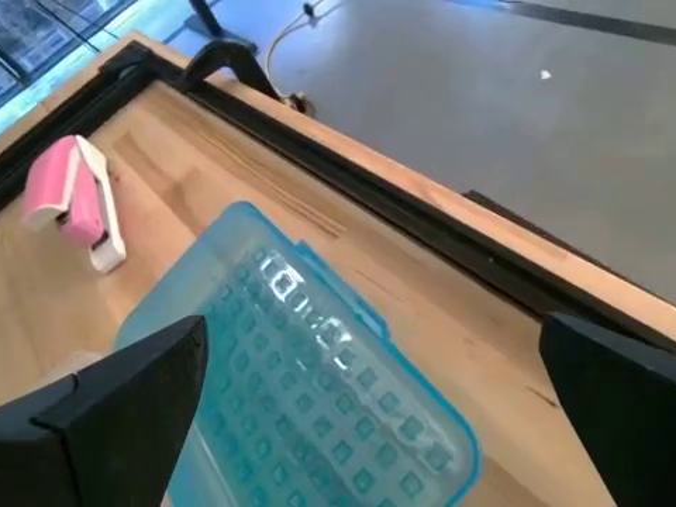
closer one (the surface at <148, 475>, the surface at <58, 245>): the surface at <148, 475>
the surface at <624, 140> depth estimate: 134 centimetres
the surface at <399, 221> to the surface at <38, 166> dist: 30 centimetres
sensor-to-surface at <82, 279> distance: 39 centimetres
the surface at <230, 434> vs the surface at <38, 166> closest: the surface at <230, 434>
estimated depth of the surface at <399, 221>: 30 centimetres
